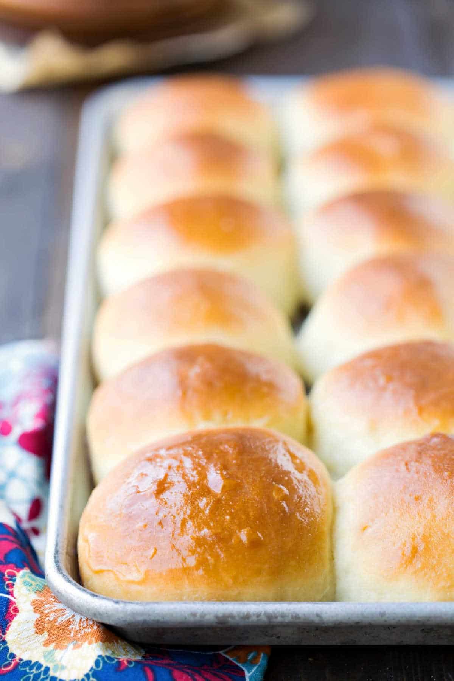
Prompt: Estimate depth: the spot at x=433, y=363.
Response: 39.2 cm, roughly.

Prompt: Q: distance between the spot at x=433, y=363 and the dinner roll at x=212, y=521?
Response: ~10.0 cm

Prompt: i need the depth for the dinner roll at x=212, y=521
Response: Roughly 34.2 cm.

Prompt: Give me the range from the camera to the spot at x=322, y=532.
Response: Looks like 35.2 cm.

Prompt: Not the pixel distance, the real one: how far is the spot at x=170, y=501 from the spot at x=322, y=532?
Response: Approximately 4.7 cm.

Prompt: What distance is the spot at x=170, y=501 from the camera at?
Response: The camera is 34.7 cm from the spot at x=170, y=501.

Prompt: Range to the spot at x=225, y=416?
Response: I'd estimate 38.6 cm.

